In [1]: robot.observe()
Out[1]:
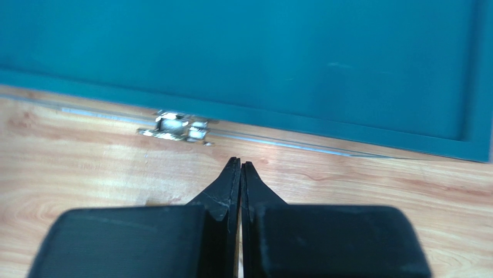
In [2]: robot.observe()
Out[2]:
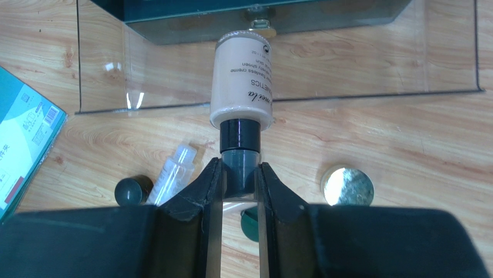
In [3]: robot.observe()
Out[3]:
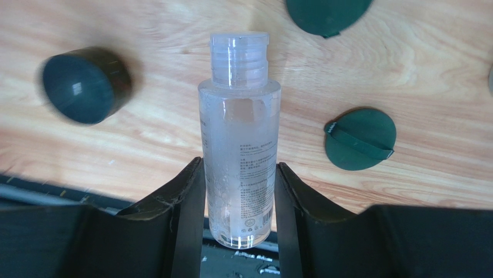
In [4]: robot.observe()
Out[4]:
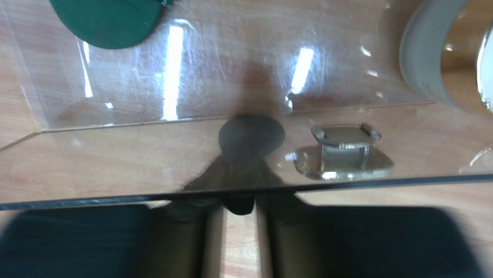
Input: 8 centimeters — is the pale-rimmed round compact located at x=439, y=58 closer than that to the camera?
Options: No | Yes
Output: No
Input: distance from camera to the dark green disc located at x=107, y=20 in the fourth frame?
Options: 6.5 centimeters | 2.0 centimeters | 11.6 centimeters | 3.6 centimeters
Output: 11.6 centimeters
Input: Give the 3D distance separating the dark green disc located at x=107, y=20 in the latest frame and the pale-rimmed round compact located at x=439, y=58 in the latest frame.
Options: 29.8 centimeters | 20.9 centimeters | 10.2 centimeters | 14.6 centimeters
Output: 14.6 centimeters
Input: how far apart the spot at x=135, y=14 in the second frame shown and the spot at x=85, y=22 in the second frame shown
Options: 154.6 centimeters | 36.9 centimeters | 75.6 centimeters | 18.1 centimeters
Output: 18.1 centimeters
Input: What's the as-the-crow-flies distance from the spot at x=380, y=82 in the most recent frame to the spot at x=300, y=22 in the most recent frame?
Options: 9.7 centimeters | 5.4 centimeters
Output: 5.4 centimeters
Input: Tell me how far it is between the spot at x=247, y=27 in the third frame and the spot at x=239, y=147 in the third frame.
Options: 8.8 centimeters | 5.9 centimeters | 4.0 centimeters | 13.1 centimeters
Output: 8.8 centimeters
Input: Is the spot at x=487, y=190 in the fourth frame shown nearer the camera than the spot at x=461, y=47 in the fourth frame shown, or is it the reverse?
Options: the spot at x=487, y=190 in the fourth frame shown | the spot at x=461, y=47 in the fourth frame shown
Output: the spot at x=461, y=47 in the fourth frame shown
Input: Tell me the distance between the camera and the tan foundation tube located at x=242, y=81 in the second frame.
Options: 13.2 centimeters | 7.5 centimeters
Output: 13.2 centimeters
